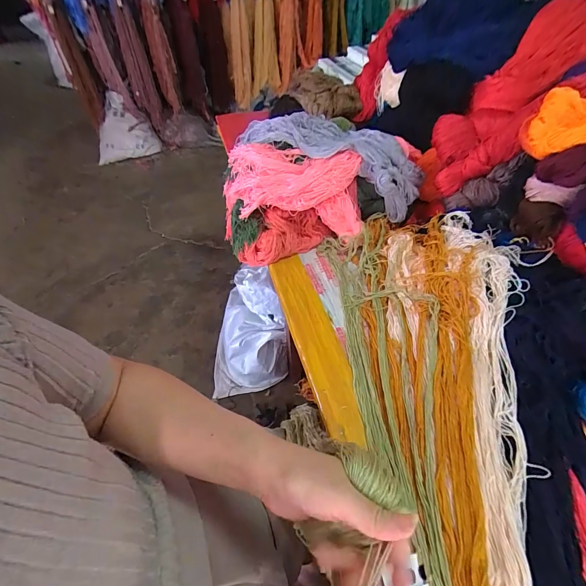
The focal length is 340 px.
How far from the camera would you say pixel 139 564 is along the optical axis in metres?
0.247

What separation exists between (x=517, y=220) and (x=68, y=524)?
651mm

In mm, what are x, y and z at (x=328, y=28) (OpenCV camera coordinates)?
(226, -1702, 2173)

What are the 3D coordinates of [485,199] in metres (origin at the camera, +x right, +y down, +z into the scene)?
(0.344, -0.166, 0.602)

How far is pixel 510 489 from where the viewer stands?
1.113 ft

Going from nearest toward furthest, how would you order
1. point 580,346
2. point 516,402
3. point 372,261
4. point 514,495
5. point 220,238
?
point 514,495
point 516,402
point 580,346
point 372,261
point 220,238

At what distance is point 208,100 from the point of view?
220.4 cm

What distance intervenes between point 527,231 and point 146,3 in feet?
7.049

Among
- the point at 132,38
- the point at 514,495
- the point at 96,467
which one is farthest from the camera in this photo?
the point at 132,38

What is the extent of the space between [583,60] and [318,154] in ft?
1.473

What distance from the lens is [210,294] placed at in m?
1.407

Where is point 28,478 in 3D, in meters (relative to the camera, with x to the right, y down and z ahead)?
(-0.150, 0.105, 0.191)

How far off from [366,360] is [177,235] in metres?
1.498

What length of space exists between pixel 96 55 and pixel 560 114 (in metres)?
2.369

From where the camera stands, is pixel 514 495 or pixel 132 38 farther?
pixel 132 38

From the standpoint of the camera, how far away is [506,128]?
56.4cm

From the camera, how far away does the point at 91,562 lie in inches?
8.20

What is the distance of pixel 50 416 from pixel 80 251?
1797 millimetres

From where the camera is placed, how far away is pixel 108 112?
2088 millimetres

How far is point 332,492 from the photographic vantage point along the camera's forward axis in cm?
25.3

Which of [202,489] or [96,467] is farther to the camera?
[202,489]

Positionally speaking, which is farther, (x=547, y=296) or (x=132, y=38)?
(x=132, y=38)

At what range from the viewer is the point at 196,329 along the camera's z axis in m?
1.296
